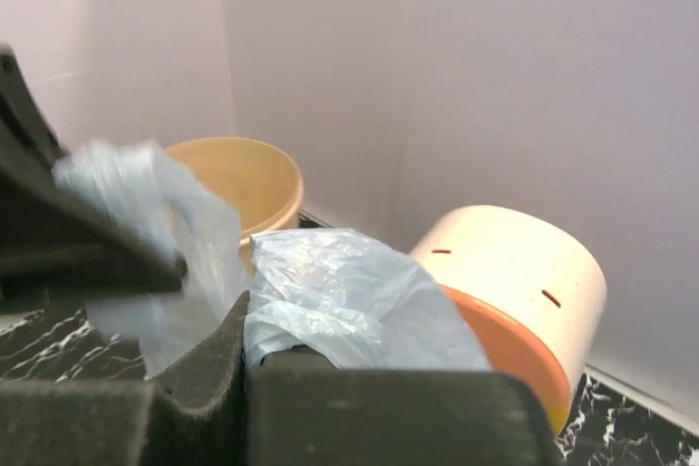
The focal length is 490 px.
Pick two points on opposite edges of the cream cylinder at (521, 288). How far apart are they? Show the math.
Physical span ≈ 21.5 cm
Edge pixels: (448, 214), (586, 355)
Span in the image = √((586 − 448)² + (355 − 214)²) = 197 px
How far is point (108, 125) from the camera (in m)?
0.820
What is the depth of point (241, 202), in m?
0.767
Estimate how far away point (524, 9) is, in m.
0.546
